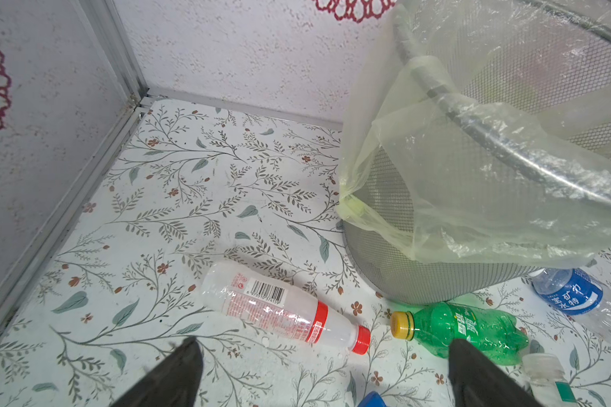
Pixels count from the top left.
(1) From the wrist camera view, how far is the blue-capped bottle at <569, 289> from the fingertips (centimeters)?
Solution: 43.5 cm
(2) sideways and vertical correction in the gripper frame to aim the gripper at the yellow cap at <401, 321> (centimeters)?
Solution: 8.3 cm right; 17.2 cm down
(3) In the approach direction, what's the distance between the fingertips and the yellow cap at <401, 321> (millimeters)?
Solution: 160 mm
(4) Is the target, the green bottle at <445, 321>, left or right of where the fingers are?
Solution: Right
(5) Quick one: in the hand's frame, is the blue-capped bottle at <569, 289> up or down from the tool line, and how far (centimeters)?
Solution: 17.6 cm down
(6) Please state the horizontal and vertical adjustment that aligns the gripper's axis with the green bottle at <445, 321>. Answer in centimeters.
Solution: 13.6 cm right; 17.2 cm down
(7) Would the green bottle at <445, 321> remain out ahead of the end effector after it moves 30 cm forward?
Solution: No
